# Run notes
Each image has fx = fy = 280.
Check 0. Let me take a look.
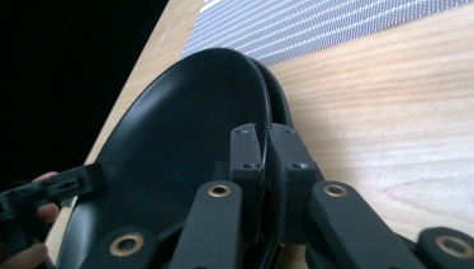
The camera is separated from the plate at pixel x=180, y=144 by 22.1 cm.
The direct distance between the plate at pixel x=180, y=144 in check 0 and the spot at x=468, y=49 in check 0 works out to 18.6 cm.
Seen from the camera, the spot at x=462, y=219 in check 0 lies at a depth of 10.1 cm.
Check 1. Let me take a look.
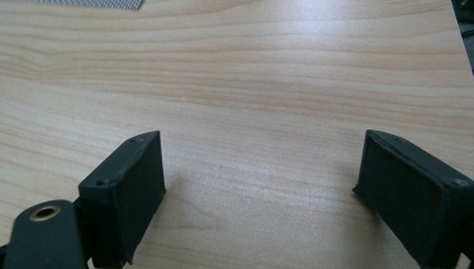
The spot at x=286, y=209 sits 10.1 cm from the camera.
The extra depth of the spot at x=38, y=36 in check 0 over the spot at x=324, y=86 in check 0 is 70.0 cm.
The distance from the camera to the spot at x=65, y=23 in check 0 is 92.2 cm.
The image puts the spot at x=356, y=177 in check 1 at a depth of 10.5 cm.
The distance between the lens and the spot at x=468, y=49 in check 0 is 12.7 cm.
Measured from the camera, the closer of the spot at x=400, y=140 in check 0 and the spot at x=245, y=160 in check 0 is the spot at x=245, y=160 in check 0.
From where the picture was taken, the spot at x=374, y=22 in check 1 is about 14.5 cm away.
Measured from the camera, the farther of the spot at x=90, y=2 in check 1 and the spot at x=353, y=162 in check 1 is the spot at x=90, y=2 in check 1.
